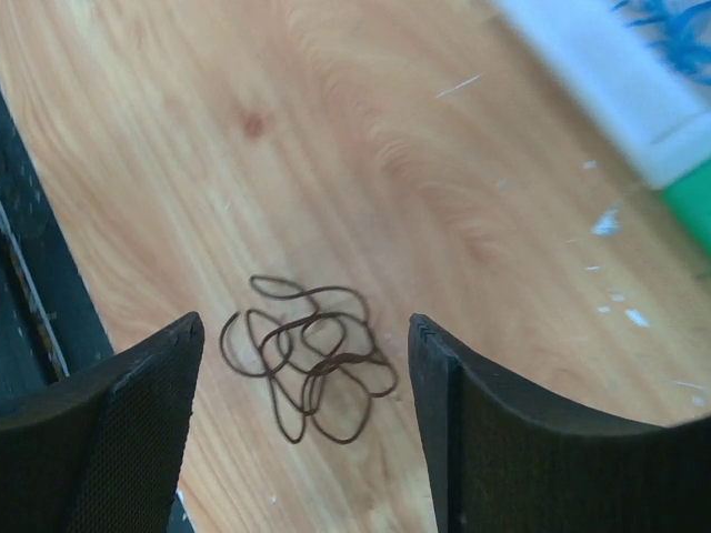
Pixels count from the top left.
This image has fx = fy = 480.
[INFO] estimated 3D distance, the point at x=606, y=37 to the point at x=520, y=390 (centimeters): 16.4
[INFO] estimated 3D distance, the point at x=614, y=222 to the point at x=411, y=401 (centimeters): 11.9
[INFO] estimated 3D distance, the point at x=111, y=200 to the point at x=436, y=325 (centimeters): 19.1
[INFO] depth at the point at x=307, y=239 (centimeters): 22.8
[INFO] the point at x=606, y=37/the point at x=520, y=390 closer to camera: point at x=520, y=390
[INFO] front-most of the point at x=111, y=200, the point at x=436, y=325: point at x=436, y=325
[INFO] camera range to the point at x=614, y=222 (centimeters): 21.7
